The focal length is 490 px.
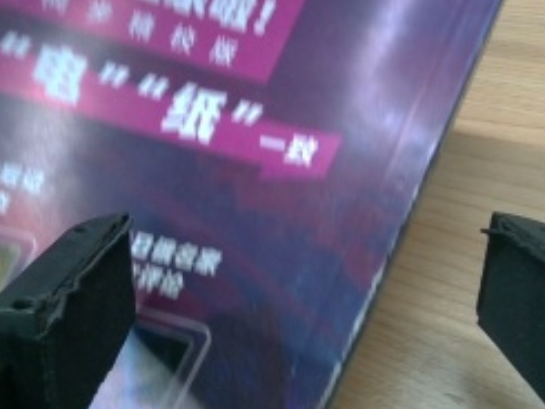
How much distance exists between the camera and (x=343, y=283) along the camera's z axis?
0.270 feet

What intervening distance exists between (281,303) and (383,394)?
0.06 meters

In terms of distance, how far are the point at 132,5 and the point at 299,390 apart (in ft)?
0.31

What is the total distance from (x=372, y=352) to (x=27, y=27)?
0.386ft

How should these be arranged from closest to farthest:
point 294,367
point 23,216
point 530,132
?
1. point 294,367
2. point 23,216
3. point 530,132

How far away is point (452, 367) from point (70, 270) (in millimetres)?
96

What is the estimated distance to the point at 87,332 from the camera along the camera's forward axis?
67 millimetres

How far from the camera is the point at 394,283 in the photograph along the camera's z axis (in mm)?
138

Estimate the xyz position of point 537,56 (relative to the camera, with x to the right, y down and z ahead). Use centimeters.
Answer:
(9.6, -5.4, 17.6)

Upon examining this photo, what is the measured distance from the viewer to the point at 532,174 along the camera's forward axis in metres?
0.15

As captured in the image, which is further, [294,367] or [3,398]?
[294,367]

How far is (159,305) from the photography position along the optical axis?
0.09 m

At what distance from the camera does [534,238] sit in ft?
0.24

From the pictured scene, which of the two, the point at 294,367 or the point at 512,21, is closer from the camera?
the point at 294,367

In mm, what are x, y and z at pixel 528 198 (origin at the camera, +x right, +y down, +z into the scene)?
(75, -2, 142)

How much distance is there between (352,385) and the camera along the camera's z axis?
0.407 feet

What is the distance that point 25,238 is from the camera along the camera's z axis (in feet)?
0.32

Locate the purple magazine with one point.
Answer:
(163, 165)
